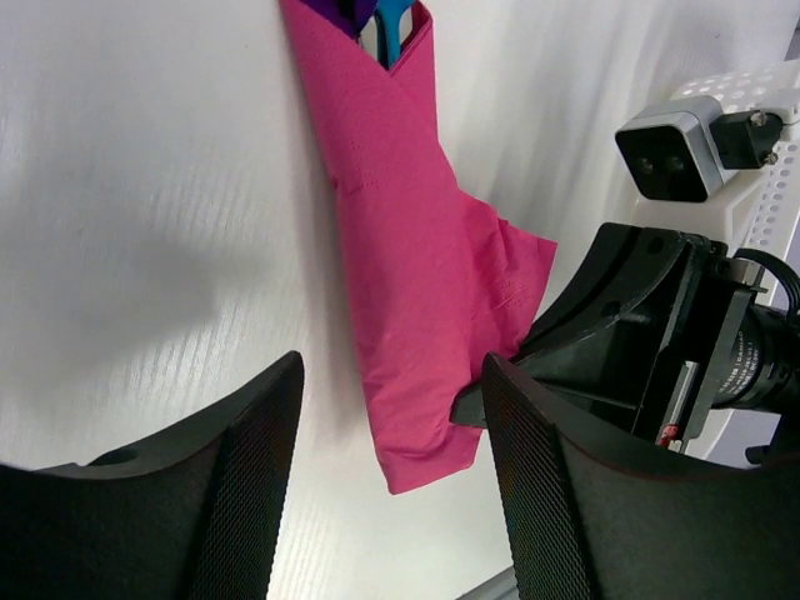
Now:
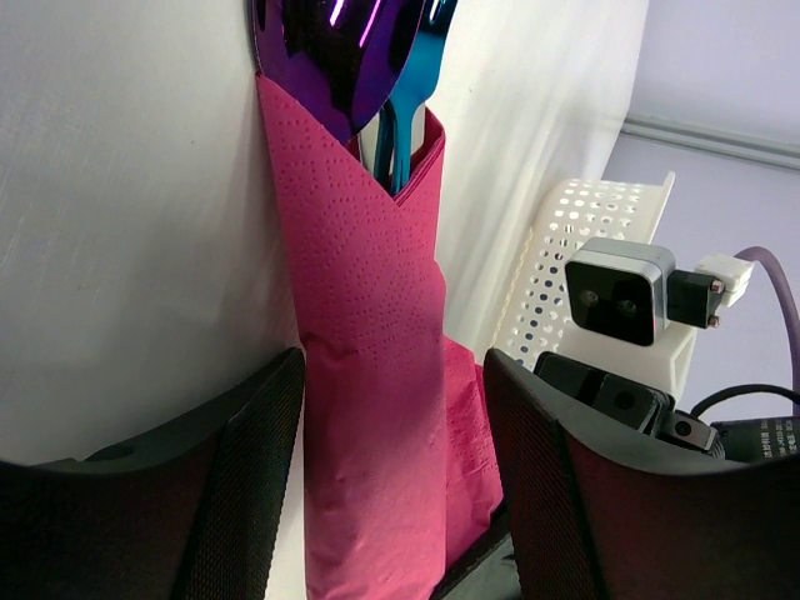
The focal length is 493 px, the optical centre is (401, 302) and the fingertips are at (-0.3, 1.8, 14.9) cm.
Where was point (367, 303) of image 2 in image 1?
[368, 151]
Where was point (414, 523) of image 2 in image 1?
[431, 326]
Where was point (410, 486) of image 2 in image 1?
[424, 297]
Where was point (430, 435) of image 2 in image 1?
[438, 260]
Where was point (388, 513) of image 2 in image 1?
[406, 313]
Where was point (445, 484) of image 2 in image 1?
[472, 313]
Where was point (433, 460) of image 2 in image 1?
[443, 280]
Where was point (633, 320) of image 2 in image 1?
[687, 178]
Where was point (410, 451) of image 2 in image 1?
[419, 269]
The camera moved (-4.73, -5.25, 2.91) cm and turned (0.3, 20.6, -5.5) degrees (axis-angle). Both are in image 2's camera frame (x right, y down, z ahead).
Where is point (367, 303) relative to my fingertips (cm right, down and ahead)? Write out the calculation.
Match in image 1: (368, 151)
Lens distortion: small
Without the rotation = (368, 151) rotated by (-0.3, -20.6, 5.5) degrees = (194, 129)
Parallax in y = 129 - 303 = -174 px
Pixels from centre = 129 - 302 = -173 px
Depth = (focal length · move down - pixels from centre · move ahead) / parallax = (493 · (-5.25) - (-173) · 2.91) / (-174) = (-2588.25 - (-503.43)) / (-174) = -2084.82 / (-174) = 12.0 cm
Right of the camera = (x - centre x) · depth / focal length = (367 - 401) · 12.0 / 493 = -0.8 cm
Down from the camera = (y - centre y) · depth / focal length = (303 - 302) · 12.0 / 493 = 0.0 cm
From the fingertips = (right, down, depth) - fingertips = (-0.8, 0.0, 12.0) - (-0.3, 1.8, 14.9) = (-0.5, -1.8, -2.9) cm
Between the fingers? no
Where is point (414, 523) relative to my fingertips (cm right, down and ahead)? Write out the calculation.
Match in image 1: (431, 326)
Lens distortion: small
Without the rotation = (431, 326) rotated by (-0.3, -20.6, 5.5) degrees = (247, 324)
Parallax in y = 324 - 523 = -199 px
Pixels from centre = 324 - 302 = 22 px
Depth = (focal length · move down - pixels from centre · move ahead) / parallax = (493 · (-5.25) - 22 · 2.91) / (-199) = (-2588.25 - 64.02) / (-199) = -2652.27 / (-199) = 13.3 cm
Right of the camera = (x - centre x) · depth / focal length = (414 - 401) · 13.3 / 493 = 0.4 cm
Down from the camera = (y - centre y) · depth / focal length = (523 - 302) · 13.3 / 493 = 6.0 cm
From the fingertips = (right, down, depth) - fingertips = (0.4, 6.0, 13.3) - (-0.3, 1.8, 14.9) = (0.7, 4.2, -1.6) cm
Between the fingers? maybe
